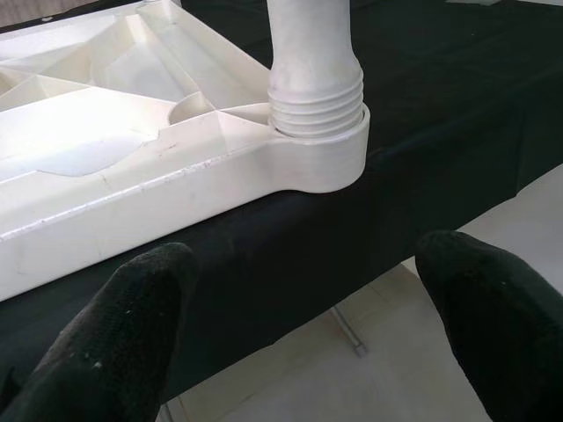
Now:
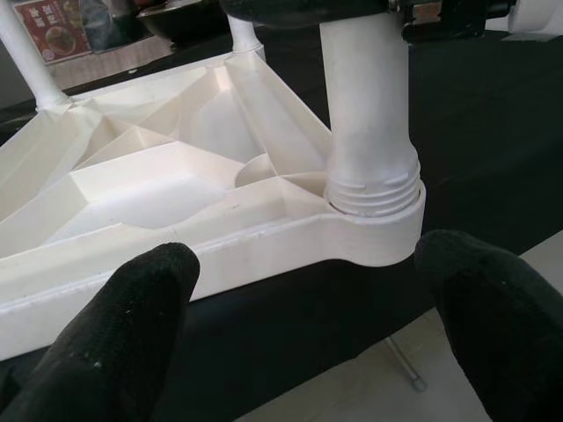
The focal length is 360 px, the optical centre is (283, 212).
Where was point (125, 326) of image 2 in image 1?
on the gripper
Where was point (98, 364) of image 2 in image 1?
on the gripper
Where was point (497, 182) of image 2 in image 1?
[435, 156]
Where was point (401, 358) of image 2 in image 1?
[345, 326]
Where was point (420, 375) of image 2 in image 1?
[362, 342]
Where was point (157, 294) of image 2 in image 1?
on the gripper
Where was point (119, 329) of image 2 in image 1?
on the gripper
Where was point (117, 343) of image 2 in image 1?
on the gripper
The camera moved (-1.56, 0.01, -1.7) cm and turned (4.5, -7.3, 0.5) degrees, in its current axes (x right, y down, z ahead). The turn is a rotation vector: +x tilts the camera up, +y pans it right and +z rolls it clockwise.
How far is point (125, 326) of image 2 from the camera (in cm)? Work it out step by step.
Same point in image 1: it moves with the camera, so can't triangulate
Estimated depth ≈ 6.5 cm
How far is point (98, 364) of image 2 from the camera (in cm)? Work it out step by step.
Same point in image 1: it moves with the camera, so can't triangulate
Estimated depth ≈ 5.8 cm
